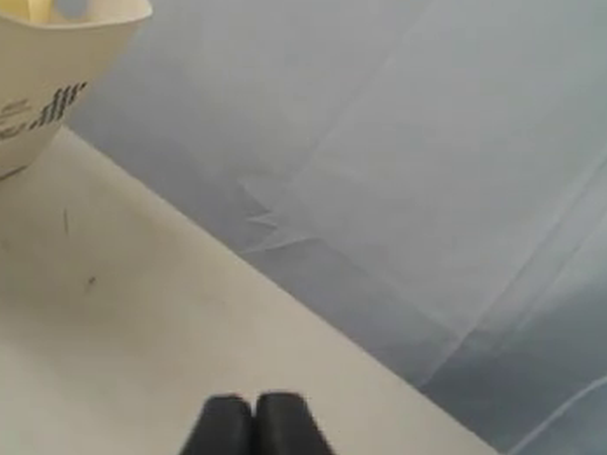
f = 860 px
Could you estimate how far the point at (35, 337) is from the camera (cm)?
Around 45.7 centimeters.
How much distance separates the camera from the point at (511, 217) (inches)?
Around 31.3 inches.
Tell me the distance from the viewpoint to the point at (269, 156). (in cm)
Around 81.4 centimeters.
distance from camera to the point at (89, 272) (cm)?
Around 54.2 centimeters.
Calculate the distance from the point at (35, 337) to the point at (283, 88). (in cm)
Around 40.3 centimeters.
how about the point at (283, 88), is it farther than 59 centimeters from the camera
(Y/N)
Y.
